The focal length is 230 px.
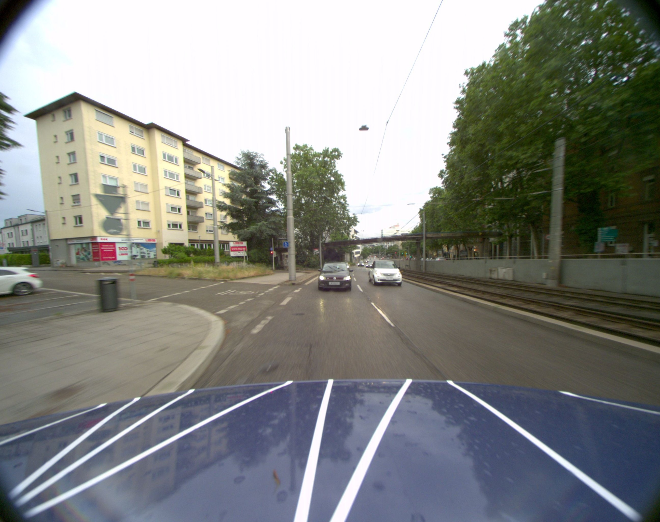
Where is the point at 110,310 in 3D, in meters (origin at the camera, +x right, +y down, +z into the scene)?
(-6.88, 1.47, 7.24)

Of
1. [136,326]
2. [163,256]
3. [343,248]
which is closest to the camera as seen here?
[136,326]

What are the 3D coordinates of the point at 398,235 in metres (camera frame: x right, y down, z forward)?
(13.31, -5.53, 45.58)

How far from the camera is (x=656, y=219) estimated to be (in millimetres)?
18744

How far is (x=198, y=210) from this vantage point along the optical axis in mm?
44461

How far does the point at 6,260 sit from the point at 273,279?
5751cm

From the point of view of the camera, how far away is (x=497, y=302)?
9.90 metres

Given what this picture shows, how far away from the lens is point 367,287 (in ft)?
46.1

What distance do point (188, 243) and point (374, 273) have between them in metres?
38.3

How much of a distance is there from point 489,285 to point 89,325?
19.9 metres

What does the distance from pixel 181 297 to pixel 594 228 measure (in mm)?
30196

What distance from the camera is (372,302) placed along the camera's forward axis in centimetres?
894

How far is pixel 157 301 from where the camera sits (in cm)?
1001

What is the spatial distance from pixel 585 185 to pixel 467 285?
12213 millimetres

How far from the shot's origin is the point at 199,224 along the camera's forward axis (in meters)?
44.7

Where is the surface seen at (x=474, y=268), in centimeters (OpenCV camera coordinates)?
(1335, 43, 2166)

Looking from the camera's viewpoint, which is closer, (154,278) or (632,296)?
(632,296)

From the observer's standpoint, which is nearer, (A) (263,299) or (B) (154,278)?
(A) (263,299)

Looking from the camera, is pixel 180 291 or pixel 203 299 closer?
pixel 203 299

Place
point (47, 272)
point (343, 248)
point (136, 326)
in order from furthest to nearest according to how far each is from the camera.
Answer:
point (343, 248)
point (47, 272)
point (136, 326)

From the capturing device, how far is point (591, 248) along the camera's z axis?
19.3 metres

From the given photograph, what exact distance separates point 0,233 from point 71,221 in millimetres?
71353

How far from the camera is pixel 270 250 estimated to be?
1566 inches
